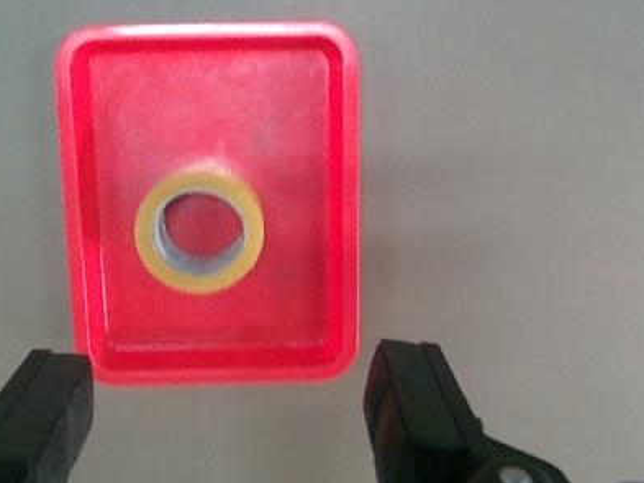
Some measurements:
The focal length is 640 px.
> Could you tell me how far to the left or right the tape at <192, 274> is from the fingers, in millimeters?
61 millimetres left
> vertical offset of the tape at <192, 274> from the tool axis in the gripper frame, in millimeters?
96 millimetres down
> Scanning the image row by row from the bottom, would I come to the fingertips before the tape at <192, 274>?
Yes
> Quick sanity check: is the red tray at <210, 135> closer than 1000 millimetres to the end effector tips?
Yes
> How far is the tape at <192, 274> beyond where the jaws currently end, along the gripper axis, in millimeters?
413 millimetres
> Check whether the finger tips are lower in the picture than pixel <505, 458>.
No
